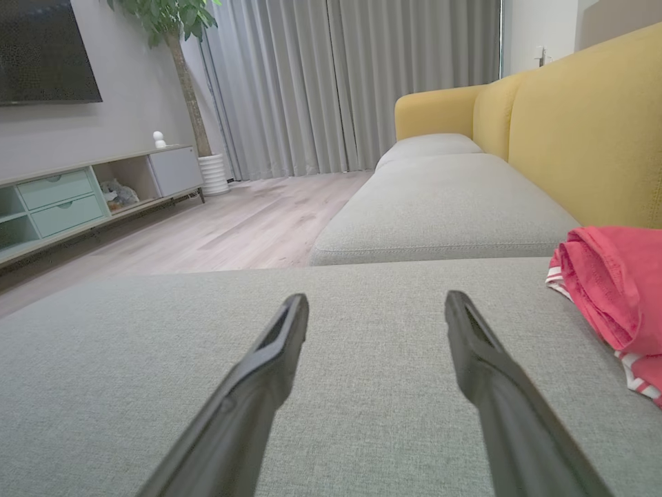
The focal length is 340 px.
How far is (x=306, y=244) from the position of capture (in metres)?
1.732

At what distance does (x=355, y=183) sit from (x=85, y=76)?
201.1 cm

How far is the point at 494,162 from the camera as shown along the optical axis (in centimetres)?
117.7

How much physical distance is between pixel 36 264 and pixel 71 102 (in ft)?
3.474

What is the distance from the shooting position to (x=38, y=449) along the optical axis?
251 mm

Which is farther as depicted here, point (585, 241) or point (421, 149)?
point (421, 149)

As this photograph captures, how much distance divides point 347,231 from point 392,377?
47.8 centimetres

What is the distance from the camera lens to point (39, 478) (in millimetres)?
229

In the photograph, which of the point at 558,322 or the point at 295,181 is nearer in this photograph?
the point at 558,322

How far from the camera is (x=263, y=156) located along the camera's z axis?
4024 millimetres

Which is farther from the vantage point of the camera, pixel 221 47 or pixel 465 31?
pixel 221 47

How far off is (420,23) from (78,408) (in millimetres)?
3740

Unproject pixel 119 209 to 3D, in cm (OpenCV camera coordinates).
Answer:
(-142.3, -25.8, 248.9)

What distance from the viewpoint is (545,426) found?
56 millimetres

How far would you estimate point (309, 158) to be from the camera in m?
3.883

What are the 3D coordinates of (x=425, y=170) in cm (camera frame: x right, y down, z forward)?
(30.7, -25.3, 110.0)

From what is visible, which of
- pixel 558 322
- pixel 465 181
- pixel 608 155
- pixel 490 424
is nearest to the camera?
pixel 490 424

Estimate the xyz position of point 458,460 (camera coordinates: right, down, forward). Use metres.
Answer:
(0.073, 0.122, 0.178)

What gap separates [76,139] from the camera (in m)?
2.479

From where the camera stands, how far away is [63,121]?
2.402m

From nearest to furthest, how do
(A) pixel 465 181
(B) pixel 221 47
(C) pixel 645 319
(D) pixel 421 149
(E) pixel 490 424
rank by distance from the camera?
(E) pixel 490 424
(C) pixel 645 319
(A) pixel 465 181
(D) pixel 421 149
(B) pixel 221 47

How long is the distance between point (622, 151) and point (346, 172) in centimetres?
333.1

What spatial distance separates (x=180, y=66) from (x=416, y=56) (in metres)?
2.119
